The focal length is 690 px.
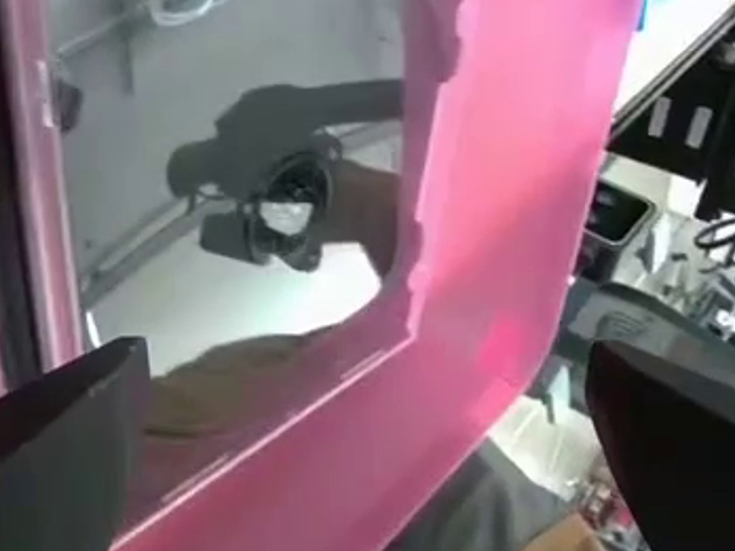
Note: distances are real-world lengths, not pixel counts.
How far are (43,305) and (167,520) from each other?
3.05 inches

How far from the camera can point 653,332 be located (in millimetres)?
2335

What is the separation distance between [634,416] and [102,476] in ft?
0.235

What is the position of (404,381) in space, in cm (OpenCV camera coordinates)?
(1.2, 3.5, 23.1)

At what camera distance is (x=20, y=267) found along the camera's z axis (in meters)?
0.130

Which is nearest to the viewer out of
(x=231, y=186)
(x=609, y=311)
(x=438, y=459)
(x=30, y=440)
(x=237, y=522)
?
(x=30, y=440)

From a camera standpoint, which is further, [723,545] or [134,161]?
[134,161]

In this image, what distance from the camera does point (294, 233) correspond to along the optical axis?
18.5 cm

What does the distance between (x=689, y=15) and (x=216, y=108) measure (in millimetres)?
405

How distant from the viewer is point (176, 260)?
155mm

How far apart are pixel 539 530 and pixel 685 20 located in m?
0.572

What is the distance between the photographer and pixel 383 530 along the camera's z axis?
196 mm

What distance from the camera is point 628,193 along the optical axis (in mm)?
359

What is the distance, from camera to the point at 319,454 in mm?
205

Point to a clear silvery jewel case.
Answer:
[233, 182]

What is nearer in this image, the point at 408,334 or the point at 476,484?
the point at 408,334

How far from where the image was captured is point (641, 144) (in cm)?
76.3

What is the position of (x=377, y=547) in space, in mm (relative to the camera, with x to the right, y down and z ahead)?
(2, 75, 193)
